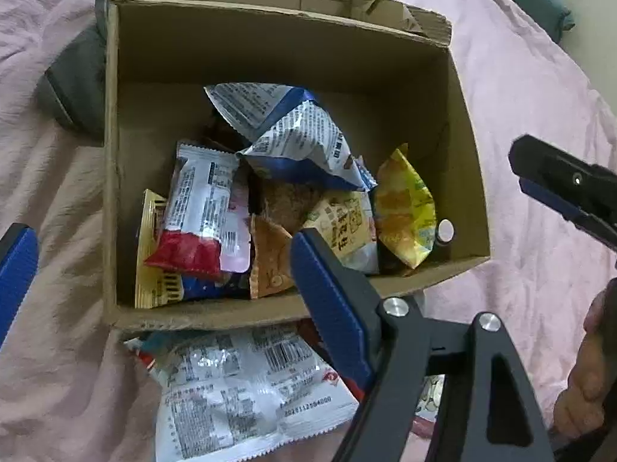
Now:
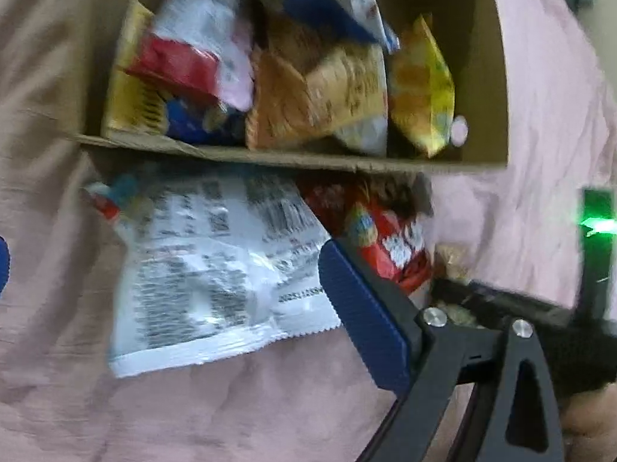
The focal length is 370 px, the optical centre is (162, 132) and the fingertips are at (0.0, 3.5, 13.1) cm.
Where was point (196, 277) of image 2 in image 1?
[216, 408]
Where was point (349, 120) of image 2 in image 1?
[340, 255]
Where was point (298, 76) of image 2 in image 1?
[288, 235]
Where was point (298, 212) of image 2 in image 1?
[295, 348]
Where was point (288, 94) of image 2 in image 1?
[282, 249]
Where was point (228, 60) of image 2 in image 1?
[229, 231]
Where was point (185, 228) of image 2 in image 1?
[205, 373]
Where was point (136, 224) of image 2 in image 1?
[167, 373]
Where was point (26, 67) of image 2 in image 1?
[59, 242]
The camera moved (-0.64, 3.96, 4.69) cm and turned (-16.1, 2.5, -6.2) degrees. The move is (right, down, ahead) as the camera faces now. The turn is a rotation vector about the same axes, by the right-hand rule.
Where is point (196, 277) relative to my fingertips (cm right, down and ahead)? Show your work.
Same point in image 1: (216, 408)
Lens distortion: too large to triangulate
Depth ≈ 14.0 cm
Right of the camera ≈ 1.4 cm
Down from the camera ≈ 5.8 cm
From the fingertips = (right, down, depth) − fingertips = (1.4, 5.8, 14.0) − (0.0, 3.5, 13.1) = (1.4, 2.3, 0.9) cm
Between the fingers? no
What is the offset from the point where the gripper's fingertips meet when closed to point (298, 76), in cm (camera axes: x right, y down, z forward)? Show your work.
Same point in image 1: (288, 235)
Lens distortion: too large to triangulate
Depth ≈ 18.5 cm
Right of the camera ≈ 7.2 cm
Down from the camera ≈ -3.0 cm
From the fingertips = (right, down, depth) − fingertips = (7.2, -3.0, 18.5) − (0.0, 3.5, 13.1) = (7.2, -6.5, 5.4) cm
Between the fingers? no
